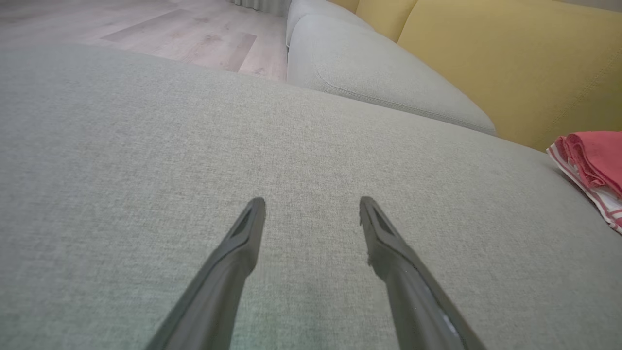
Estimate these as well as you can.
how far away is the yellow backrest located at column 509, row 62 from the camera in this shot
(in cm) About 69.4 centimeters.
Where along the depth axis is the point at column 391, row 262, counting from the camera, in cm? Close to 7.8 centimeters.
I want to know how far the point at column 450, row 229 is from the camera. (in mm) About 185 millimeters from the camera.
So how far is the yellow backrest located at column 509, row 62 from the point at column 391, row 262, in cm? ~93.4 centimeters
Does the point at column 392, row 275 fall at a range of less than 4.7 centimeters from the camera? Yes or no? No
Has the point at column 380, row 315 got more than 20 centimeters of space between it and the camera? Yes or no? No
